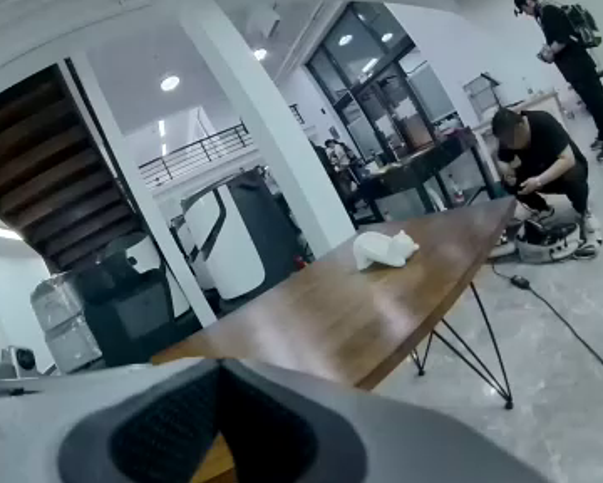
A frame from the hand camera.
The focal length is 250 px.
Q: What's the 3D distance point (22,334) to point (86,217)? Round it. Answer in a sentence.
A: distance from point (22,334) to point (86,217) is roughly 7ft
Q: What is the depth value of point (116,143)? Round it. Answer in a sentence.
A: The depth at point (116,143) is 4ft.
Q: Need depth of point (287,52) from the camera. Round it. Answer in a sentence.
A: The image puts point (287,52) at a depth of 22ft.
